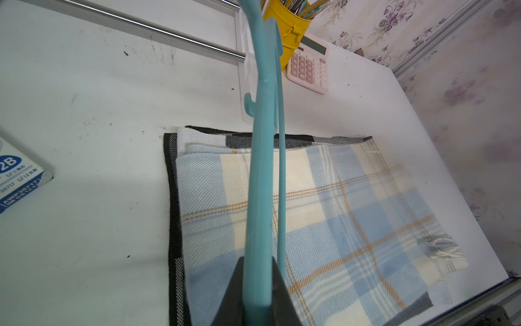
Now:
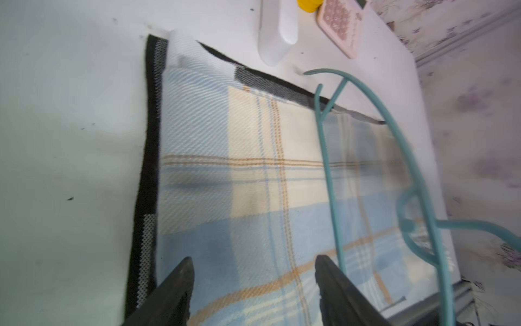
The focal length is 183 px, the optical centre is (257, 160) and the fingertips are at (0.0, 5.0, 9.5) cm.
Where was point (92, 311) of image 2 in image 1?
out of view
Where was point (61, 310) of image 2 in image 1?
out of view
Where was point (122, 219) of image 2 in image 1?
[160, 264]
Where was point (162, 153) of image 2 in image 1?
[181, 213]
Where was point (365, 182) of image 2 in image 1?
[354, 198]
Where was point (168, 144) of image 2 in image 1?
[184, 207]
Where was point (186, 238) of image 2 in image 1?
[204, 270]
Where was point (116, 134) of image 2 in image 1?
[150, 206]
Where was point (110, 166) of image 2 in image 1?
[149, 229]
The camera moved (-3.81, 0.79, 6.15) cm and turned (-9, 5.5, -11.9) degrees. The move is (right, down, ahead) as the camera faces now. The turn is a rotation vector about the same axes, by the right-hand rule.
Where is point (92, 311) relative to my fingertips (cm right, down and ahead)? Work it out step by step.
Same point in image 1: out of view, so can't triangulate
Depth ≈ 12.2 cm
Right of the camera ≈ -11.1 cm
Down from the camera ≈ 9.5 cm
Offset = (right, down, depth) - fingertips = (-11.1, 9.5, 12.2) - (0.0, 5.0, 9.5) = (-11.1, 4.5, 2.7) cm
Is that point where the fingertips would close? no
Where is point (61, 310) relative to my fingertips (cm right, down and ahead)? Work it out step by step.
Same point in image 1: out of view, so can't triangulate
Depth ≈ 11.6 cm
Right of the camera ≈ -12.5 cm
Down from the camera ≈ 8.9 cm
Offset = (right, down, depth) - fingertips = (-12.5, 8.9, 11.6) - (0.0, 5.0, 9.5) = (-12.5, 3.9, 2.1) cm
Is that point where the fingertips would close? no
